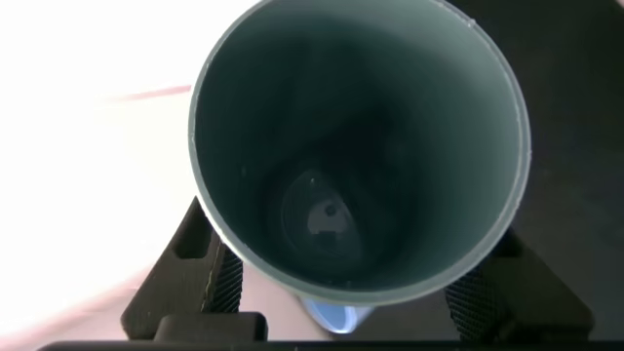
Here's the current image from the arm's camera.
[request] Is the spot at pixel (483, 26) further back in the scene than the light blue cup at (341, 317)?
[reply] No.
[request] Quick check: how far is the light blue cup at (341, 317) from the spot at pixel (567, 301)? (in centimeters)
[reply] Roughly 27.8 cm.
[request] I'm trying to figure out how much farther back the spot at pixel (61, 161) is than the spot at pixel (60, 68). Any idea? (in centimeters)
[reply] Roughly 5.4 cm.
[request] Estimate the distance that separates the spot at pixel (60, 68) and the spot at pixel (483, 26). (in centimeters)
[reply] Roughly 38.7 cm.
[request] Who is nearer to the camera, the spot at pixel (106, 39) or the spot at pixel (580, 37)?
[reply] The spot at pixel (580, 37).
[request] I want to know how far the spot at pixel (19, 21) is from the camera. (in centimeters)
[reply] Roughly 28.0 cm.
[request] What's the range from the camera to the spot at pixel (567, 301)? (in centimeters)
[reply] Roughly 7.0 cm.
